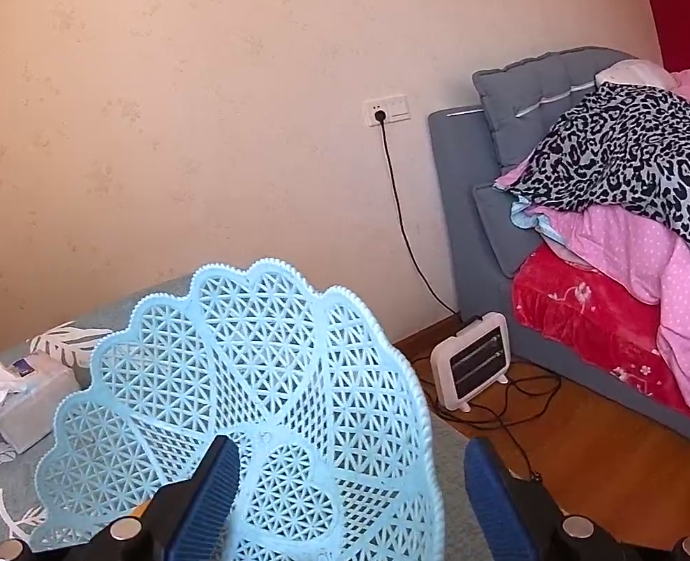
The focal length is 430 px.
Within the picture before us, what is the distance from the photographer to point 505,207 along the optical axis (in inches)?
53.14

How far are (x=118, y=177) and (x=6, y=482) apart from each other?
3.268ft

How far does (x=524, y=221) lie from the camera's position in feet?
4.332

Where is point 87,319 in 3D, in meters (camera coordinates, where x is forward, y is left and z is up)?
(0.500, 0.343, -0.043)

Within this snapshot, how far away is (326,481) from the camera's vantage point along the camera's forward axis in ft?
0.500

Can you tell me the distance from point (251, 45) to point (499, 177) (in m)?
0.915

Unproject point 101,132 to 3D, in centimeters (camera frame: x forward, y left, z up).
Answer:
(101.4, 67.0, 43.3)

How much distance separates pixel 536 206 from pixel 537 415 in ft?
2.144

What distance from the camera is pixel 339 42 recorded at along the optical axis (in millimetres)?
1275

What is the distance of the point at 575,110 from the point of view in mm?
1319

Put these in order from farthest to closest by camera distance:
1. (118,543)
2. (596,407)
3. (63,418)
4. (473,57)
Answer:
1. (473,57)
2. (596,407)
3. (63,418)
4. (118,543)

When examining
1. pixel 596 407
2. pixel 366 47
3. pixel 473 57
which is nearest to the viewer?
pixel 596 407

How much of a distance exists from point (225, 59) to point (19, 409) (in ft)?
3.748

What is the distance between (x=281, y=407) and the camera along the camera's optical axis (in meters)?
0.175

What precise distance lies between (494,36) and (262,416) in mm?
1893

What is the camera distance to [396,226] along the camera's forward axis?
1.517 metres

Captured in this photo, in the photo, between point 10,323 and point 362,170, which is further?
point 362,170

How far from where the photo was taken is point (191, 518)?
74mm

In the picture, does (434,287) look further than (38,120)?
Yes

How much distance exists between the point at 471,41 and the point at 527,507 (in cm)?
182.4

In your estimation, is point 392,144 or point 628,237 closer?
point 628,237

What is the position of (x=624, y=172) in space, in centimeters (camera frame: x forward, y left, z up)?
(96.7, -74.9, 31.8)

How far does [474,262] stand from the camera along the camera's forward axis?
1.535 metres
